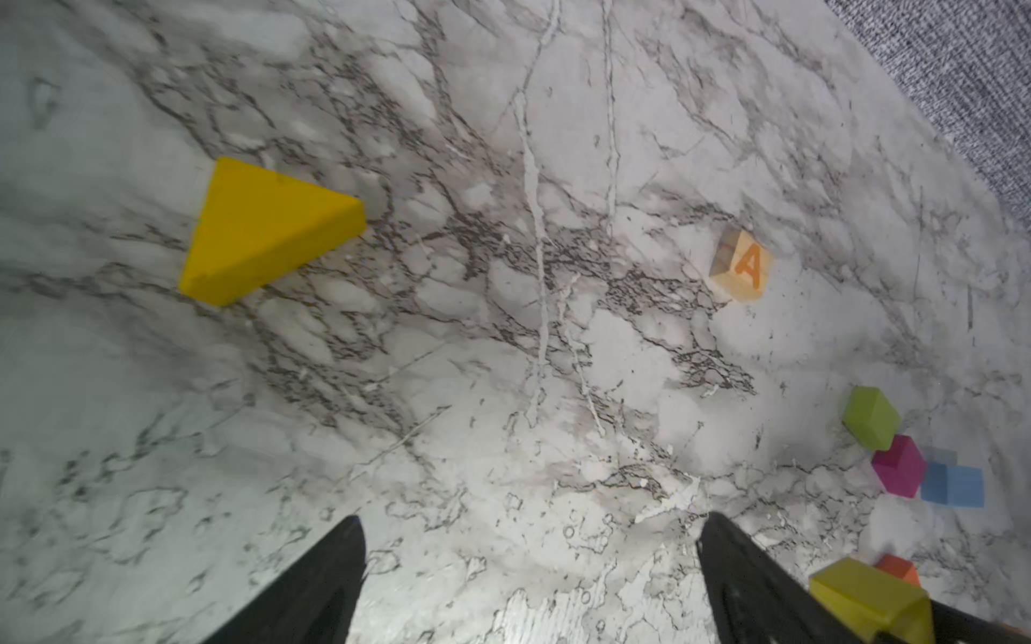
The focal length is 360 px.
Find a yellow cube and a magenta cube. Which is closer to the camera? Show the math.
Yellow cube: at (868, 598), depth ≈ 14.7 cm
Magenta cube: at (900, 466), depth ≈ 26.0 cm
Depths: 14.7 < 26.0
Closer: yellow cube
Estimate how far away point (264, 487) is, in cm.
13.1
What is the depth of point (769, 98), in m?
0.26
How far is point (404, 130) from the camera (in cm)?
16.1
